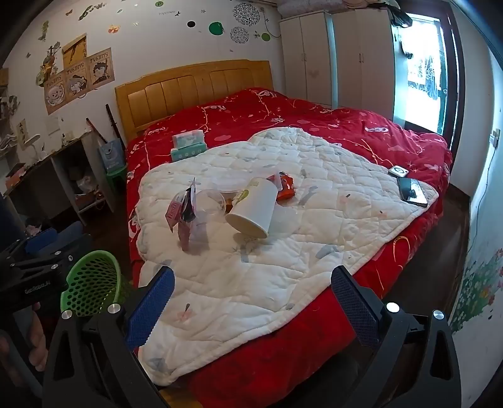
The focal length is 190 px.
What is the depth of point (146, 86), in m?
1.36
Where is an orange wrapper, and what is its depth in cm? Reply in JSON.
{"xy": [284, 187], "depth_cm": 41.1}
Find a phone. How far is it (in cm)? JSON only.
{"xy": [412, 191], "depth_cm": 38.7}
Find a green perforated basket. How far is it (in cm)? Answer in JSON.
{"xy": [93, 282], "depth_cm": 45.6}
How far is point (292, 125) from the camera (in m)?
1.05
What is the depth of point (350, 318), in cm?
7.8
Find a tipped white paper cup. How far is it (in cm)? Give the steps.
Location: (251, 209)
Endpoints: (244, 234), (259, 178)
Size in the image = √((259 − 244)² + (234 − 178)²) = 58 px
Physical size ≈ 9.6 cm
Depth = focal length × physical size ÷ size in the image = 190 × 9.6 ÷ 58 = 31.4 cm
